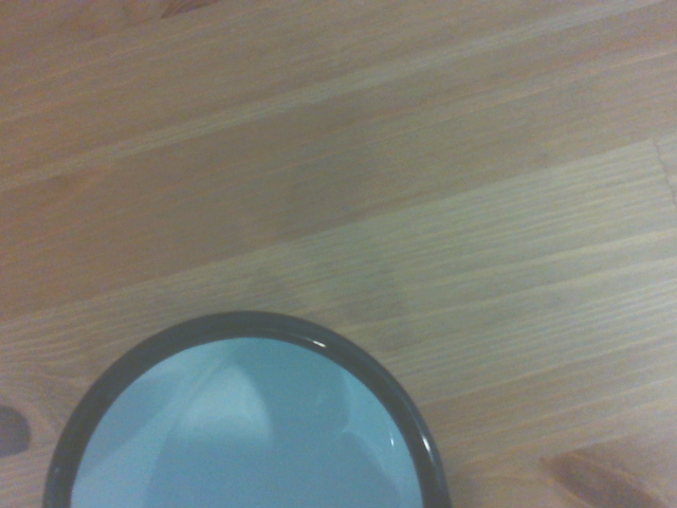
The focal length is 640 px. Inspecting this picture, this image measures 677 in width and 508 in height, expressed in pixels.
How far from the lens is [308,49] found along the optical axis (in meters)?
0.234

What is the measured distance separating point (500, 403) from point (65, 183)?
0.172m

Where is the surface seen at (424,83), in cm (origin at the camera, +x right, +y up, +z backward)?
(3.2, 6.4, -23.0)

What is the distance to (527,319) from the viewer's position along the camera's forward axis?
0.716 feet

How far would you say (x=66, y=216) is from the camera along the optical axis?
233 mm

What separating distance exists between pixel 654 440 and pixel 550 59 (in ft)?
0.440

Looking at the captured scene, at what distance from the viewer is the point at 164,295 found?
22.7cm

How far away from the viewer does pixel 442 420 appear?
216mm

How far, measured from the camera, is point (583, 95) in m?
0.226

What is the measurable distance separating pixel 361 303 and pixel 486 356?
0.046 meters

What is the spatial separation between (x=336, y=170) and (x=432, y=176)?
34 millimetres

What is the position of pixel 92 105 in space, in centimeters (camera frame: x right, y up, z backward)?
(-8.9, 5.8, -23.7)

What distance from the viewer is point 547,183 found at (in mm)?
223

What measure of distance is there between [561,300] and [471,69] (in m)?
0.087

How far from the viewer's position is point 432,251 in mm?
223

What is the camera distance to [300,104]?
0.232 metres

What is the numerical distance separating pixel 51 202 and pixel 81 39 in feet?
0.204

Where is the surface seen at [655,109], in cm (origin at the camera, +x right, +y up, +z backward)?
(11.1, 5.3, -22.4)
